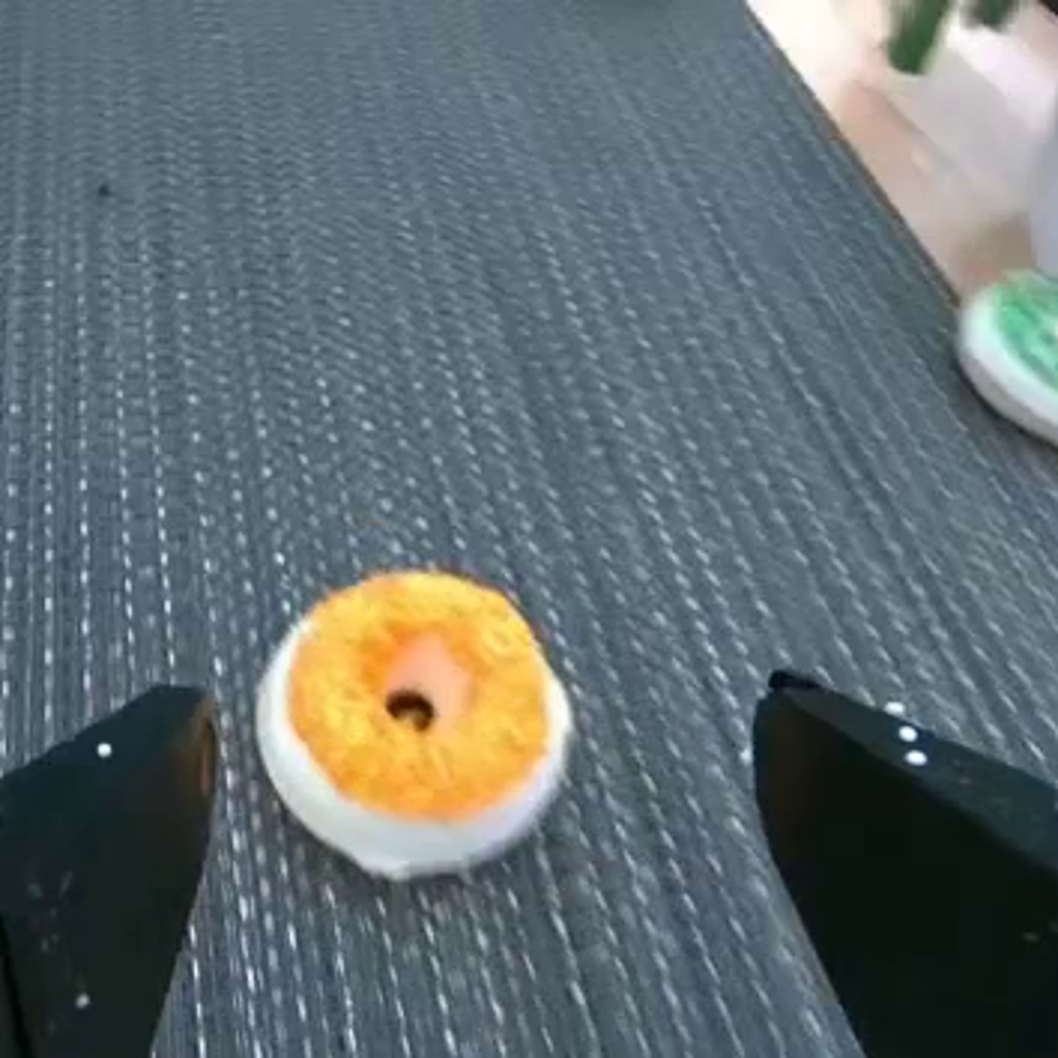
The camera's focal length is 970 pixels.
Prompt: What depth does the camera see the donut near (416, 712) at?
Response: approx. 0.154 metres

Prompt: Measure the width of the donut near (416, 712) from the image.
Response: approx. 0.046 metres

